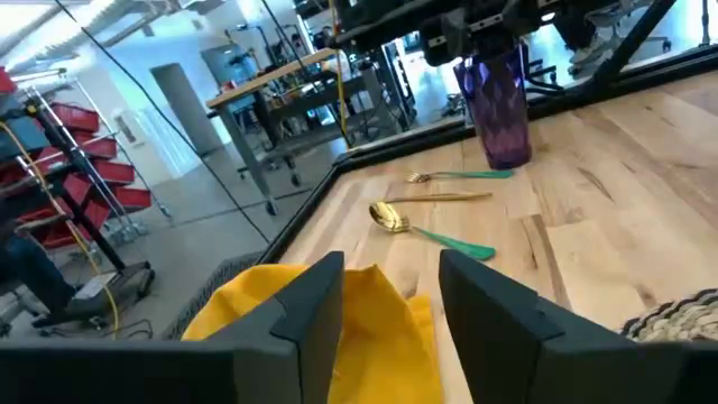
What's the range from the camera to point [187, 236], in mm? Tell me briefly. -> Point [187, 236] lies at roughly 3307 mm from the camera.
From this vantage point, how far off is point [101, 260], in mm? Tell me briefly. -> Seen from the camera, point [101, 260] lies at a depth of 3100 mm.
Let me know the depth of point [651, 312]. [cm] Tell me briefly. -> The camera sees point [651, 312] at a depth of 24.6 cm.
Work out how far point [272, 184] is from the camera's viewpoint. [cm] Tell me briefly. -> From the lens, point [272, 184] is about 373.2 cm away.
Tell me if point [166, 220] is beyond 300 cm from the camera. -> yes
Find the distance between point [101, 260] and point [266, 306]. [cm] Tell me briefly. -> The actual distance between point [101, 260] and point [266, 306] is close to 378.5 cm.
